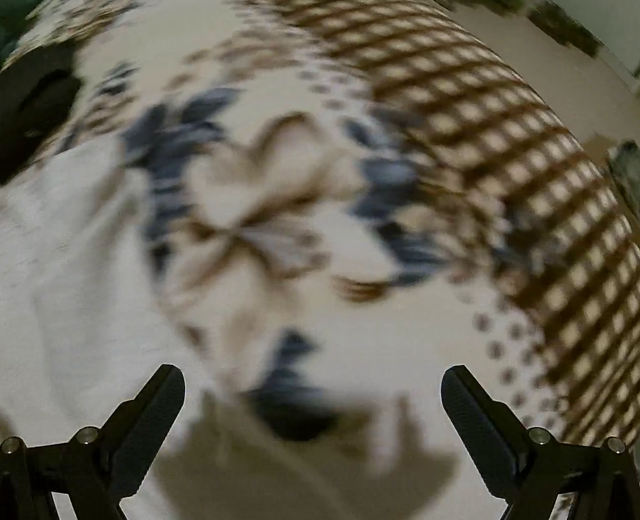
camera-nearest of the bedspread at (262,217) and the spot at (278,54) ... the bedspread at (262,217)
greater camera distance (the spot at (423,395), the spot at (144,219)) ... the spot at (144,219)
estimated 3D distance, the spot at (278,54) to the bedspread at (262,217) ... 144 millimetres
